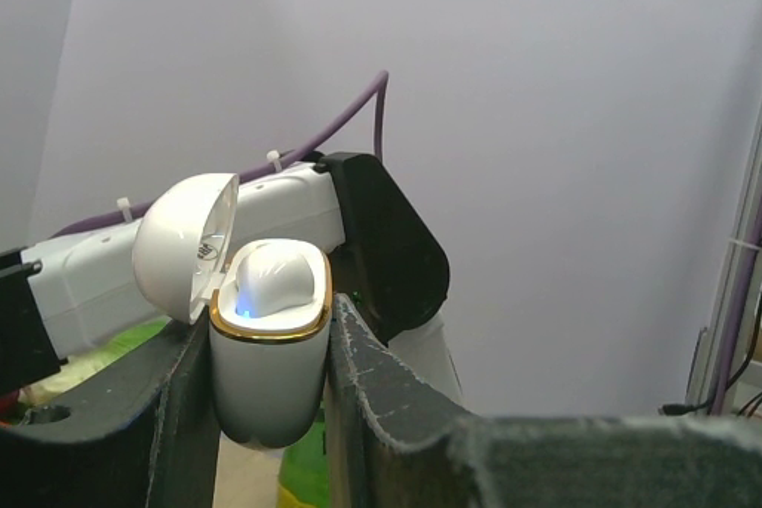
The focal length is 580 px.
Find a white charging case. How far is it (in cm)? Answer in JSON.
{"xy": [269, 360], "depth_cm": 10.0}
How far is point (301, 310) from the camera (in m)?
0.105
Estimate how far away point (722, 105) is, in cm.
70.3
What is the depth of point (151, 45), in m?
0.934
